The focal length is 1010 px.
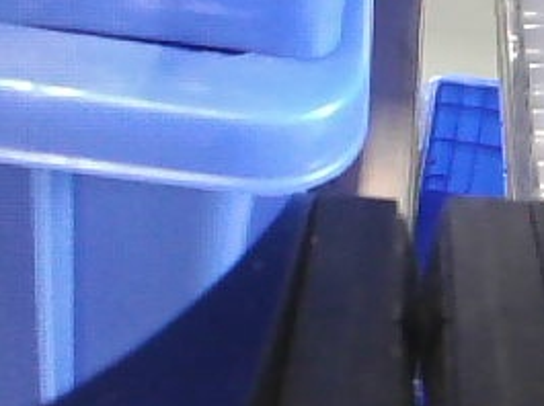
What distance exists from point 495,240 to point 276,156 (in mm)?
86

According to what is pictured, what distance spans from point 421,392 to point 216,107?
0.340 feet

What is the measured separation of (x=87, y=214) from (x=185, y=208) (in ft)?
0.069

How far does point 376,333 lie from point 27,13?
125 millimetres

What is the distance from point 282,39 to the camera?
201 mm

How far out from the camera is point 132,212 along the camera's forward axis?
210 mm

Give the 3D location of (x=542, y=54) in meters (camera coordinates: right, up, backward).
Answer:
(0.143, 0.078, -0.523)

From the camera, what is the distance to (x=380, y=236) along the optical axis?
0.365 feet

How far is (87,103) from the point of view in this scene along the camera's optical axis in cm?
18.4

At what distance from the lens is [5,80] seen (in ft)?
0.604

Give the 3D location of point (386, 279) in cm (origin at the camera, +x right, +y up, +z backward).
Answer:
(1.2, -0.8, -10.4)

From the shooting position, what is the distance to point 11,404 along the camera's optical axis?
0.253m

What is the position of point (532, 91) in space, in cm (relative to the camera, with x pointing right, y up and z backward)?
(12.9, 5.4, -49.3)

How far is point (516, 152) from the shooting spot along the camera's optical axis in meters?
0.474

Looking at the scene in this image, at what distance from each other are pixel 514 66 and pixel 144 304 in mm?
343

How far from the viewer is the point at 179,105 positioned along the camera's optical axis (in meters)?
0.185

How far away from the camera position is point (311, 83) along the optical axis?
19.5cm
